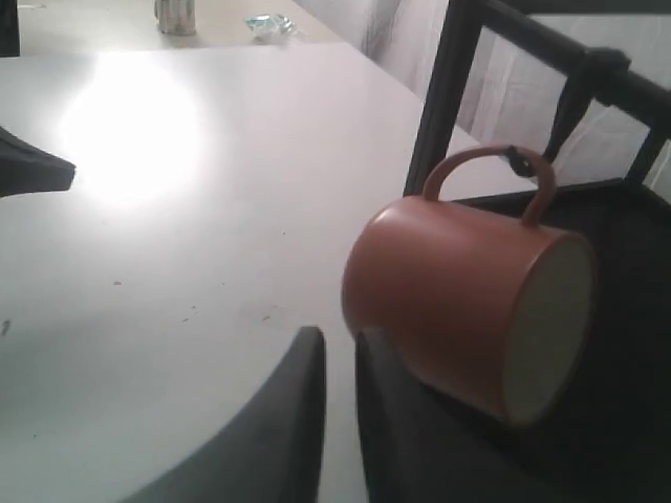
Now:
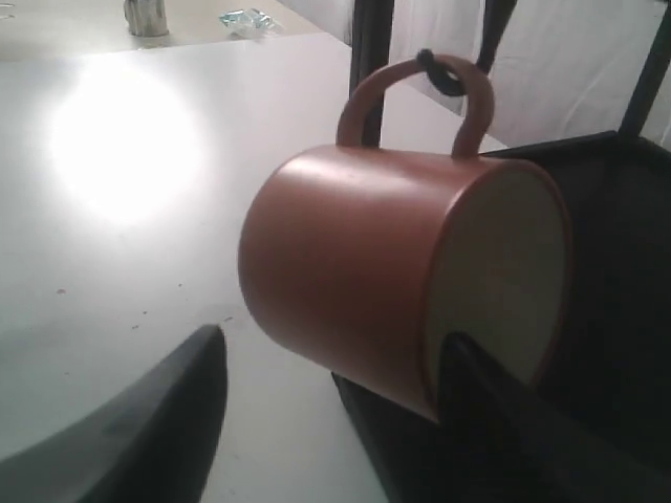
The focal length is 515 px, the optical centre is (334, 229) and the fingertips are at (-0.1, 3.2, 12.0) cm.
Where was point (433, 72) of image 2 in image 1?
[514, 160]
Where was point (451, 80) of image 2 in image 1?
[524, 166]
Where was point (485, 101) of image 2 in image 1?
[550, 184]
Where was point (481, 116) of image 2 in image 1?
[546, 196]
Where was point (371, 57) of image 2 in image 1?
[439, 129]
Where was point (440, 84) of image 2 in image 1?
[517, 168]
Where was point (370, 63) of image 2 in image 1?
[438, 133]
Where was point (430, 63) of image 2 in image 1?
[513, 155]
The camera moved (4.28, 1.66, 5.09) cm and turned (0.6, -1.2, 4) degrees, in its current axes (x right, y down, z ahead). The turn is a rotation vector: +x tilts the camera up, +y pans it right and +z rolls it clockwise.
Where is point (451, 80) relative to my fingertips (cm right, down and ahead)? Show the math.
Match in image 1: (524, 166)
Lens distortion: small
With the camera's turn undone = (524, 166) rotated by (-0.6, 1.2, -4) degrees = (531, 157)
Shift in x = 531 - 451 = 80 px
Pixels from centre = 531 - 334 = 197 px
Depth = (focal length × move right - pixels from centre × move ahead) / shift = (515 × 4.28 - 197 × 5.09) / 80 = (2204.2 - 1002.73) / 80 = 1201.47 / 80 = 15.0 cm
Right of the camera = (x - centre x) × depth / focal length = (451 - 334) × 15.0 / 515 = 3.4 cm
Down from the camera = (y - centre y) × depth / focal length = (80 - 229) × 15.0 / 515 = -4.3 cm
Offset = (right, down, depth) - fingertips = (3.4, -4.3, 15.0) - (-0.1, 3.2, 12.0) = (3.5, -7.5, 3.0) cm
Between the fingers? no
